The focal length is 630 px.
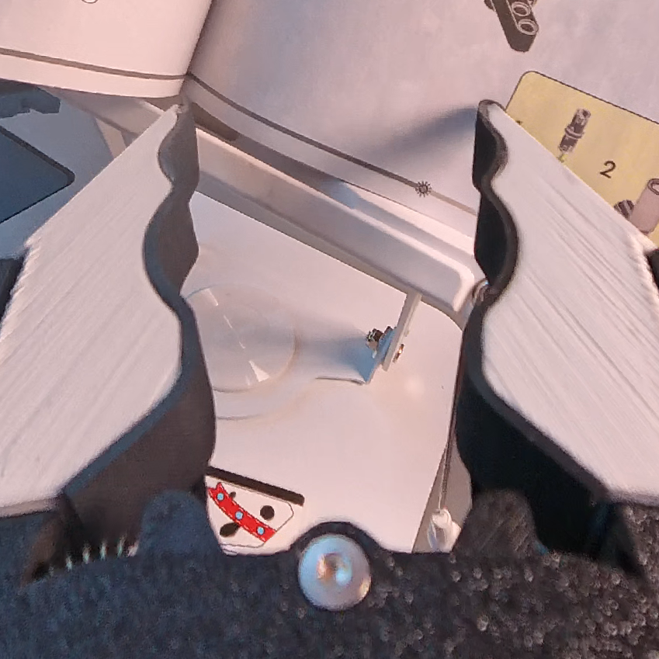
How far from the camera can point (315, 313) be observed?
1.121 ft

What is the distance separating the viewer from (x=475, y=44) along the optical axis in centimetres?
13.4

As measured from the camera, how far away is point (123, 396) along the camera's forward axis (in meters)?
0.075

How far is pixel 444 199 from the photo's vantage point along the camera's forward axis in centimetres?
15.0

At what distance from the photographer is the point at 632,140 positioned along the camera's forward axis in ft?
0.440

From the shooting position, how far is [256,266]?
0.353 metres

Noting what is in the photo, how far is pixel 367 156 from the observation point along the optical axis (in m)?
0.149

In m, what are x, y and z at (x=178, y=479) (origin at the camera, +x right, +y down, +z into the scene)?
(-0.017, 0.016, 0.080)

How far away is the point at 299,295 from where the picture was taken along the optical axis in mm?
348

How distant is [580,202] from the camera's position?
99 mm

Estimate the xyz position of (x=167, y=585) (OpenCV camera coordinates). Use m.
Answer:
(-0.013, 0.019, 0.058)

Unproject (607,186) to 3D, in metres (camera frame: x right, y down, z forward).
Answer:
(0.064, -0.034, 0.139)
